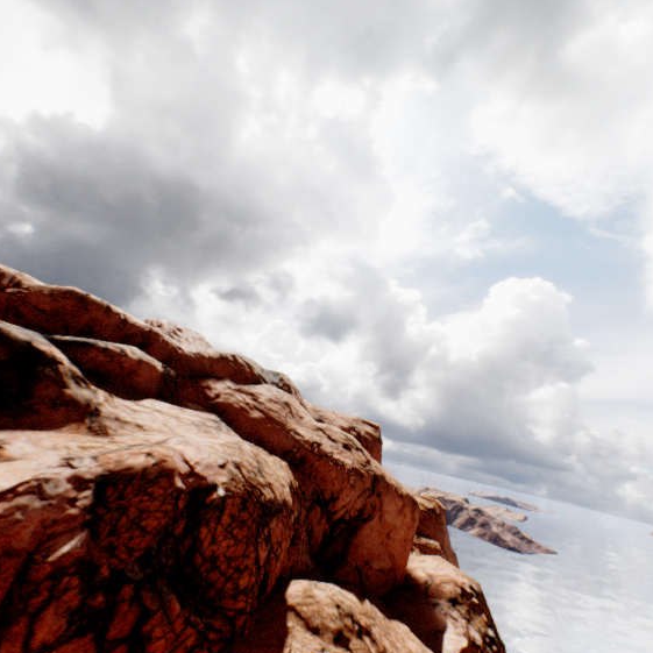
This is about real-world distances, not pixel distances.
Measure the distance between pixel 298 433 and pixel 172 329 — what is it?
18.6 metres

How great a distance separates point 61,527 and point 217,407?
15.8m

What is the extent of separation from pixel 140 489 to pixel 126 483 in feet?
2.09

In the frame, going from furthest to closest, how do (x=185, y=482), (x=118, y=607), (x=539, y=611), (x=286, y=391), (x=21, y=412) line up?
(x=539, y=611) → (x=286, y=391) → (x=21, y=412) → (x=185, y=482) → (x=118, y=607)

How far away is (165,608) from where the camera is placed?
13.6 meters

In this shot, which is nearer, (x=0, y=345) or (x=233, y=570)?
(x=233, y=570)

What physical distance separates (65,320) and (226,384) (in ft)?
40.5

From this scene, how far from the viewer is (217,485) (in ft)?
56.6

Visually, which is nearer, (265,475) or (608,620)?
(265,475)

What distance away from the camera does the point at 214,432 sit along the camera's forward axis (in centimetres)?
2365

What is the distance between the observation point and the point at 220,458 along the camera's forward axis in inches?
754

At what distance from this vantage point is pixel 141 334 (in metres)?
29.1

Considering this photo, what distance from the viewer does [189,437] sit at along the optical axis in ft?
67.7

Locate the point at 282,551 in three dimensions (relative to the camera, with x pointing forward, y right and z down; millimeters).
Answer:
(20136, -2368, 12170)

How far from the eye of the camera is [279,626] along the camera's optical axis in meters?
17.8

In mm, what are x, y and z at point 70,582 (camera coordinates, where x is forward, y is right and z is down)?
(12438, -8466, 8518)

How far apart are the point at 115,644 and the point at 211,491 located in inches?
220

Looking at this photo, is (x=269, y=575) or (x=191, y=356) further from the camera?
(x=191, y=356)

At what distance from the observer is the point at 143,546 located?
46.4 ft

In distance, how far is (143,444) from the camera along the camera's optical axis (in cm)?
1842

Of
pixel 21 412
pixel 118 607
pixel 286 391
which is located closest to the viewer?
pixel 118 607

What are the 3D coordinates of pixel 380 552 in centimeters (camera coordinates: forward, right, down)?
(3217, 464, 1959)

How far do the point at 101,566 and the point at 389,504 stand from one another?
25.8 metres
